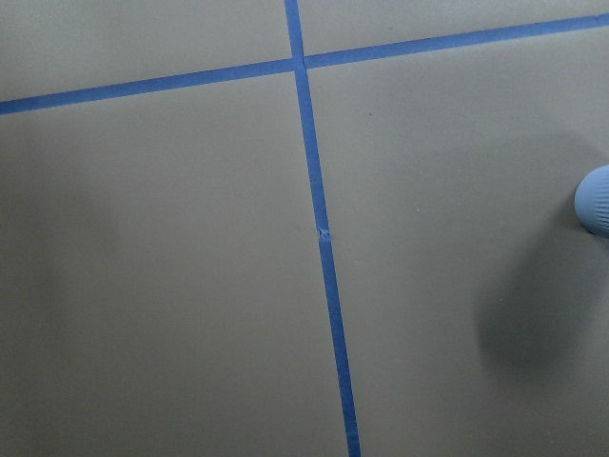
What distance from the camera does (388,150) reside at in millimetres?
350

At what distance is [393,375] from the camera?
1.185 feet

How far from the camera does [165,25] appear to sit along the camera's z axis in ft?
1.127

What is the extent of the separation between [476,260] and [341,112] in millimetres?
160

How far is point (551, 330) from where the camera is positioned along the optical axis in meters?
0.359

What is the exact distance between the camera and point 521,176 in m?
0.351

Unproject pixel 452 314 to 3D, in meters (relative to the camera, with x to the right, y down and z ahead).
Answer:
(0.119, 0.068, 0.358)

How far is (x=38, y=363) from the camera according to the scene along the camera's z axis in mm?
360

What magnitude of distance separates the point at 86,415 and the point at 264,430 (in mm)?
147

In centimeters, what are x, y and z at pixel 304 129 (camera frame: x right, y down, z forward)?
(-0.1, -8.0, 34.9)

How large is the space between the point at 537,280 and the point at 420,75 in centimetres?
18.8

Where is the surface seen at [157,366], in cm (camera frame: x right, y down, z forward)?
(-12.0, 11.0, 36.1)

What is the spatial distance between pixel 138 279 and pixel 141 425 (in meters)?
0.121

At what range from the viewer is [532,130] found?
1.144 ft

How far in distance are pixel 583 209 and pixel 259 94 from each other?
266 millimetres

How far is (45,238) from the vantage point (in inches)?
13.94

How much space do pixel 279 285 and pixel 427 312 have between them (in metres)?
0.122

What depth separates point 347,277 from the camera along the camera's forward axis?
35.6 centimetres
